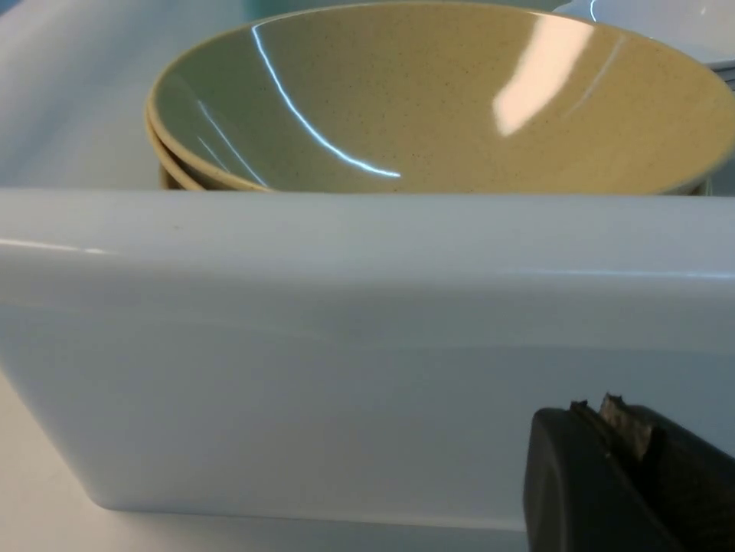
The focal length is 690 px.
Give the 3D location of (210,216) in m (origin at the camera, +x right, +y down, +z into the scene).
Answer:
(-0.033, -0.012, 0.142)

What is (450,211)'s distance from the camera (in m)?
0.144

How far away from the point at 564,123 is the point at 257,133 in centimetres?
14.6

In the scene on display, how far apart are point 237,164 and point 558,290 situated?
20.7 centimetres

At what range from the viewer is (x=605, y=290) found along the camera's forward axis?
0.131 meters

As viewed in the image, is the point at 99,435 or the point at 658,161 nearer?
the point at 99,435

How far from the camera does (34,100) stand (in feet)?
0.775

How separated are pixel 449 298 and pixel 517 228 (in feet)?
0.072

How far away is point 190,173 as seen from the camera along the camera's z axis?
0.227m

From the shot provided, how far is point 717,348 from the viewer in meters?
0.137

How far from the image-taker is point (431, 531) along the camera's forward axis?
240 mm

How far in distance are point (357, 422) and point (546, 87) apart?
221 mm

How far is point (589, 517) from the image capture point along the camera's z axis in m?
0.084

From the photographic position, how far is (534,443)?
4.55 inches

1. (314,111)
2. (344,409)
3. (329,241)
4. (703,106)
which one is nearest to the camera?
(329,241)

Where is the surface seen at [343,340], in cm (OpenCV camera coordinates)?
(-0.5, 1.3, 13.6)

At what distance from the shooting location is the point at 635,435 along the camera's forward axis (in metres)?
0.104

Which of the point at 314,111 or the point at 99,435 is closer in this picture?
the point at 99,435

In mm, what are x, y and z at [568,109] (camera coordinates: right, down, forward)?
(96, -80, 339)

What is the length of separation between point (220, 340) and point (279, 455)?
0.055 m

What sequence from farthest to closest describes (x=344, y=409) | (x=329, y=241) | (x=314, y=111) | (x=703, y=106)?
(x=314, y=111) → (x=703, y=106) → (x=344, y=409) → (x=329, y=241)

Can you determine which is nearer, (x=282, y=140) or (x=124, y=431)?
(x=124, y=431)

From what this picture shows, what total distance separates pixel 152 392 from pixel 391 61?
9.16 inches
